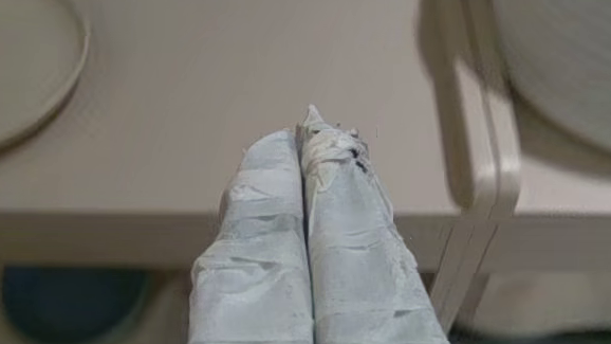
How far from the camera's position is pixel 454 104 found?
1.575ft

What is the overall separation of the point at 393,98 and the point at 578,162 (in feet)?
0.419

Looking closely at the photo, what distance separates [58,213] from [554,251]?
333mm

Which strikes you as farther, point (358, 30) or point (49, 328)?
point (49, 328)

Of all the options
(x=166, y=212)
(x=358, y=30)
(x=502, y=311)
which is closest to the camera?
(x=166, y=212)

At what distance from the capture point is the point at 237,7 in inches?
21.71

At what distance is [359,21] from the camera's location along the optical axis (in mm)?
540

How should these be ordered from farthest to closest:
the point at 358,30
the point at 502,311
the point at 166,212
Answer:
the point at 502,311 → the point at 358,30 → the point at 166,212

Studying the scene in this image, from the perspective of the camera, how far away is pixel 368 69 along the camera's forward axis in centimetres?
51.3

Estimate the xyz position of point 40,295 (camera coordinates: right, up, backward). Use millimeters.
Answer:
(-340, -159, -853)

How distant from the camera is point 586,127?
44.4 centimetres

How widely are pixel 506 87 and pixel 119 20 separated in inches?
11.75

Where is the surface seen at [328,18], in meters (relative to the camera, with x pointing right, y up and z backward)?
(0.017, 0.120, -0.542)

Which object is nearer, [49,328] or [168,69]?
[168,69]

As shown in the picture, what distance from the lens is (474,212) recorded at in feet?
1.442

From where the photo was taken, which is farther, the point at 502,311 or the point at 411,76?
the point at 502,311

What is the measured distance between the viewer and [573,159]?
457 millimetres

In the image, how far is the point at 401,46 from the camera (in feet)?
1.722

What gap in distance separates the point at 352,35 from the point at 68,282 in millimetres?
536

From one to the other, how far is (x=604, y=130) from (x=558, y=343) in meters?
0.532

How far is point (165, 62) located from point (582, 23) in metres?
0.286

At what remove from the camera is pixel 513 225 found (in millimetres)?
448

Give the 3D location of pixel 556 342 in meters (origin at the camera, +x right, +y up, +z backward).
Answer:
(0.315, -0.215, -0.893)
